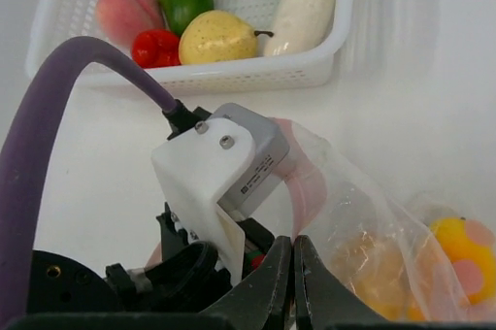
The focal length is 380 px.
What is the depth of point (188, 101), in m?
0.454
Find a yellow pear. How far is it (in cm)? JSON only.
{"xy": [217, 37], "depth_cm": 37.2}
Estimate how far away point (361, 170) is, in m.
0.377
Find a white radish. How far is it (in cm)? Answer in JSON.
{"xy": [304, 16], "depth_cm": 37.6}
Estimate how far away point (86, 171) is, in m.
0.475
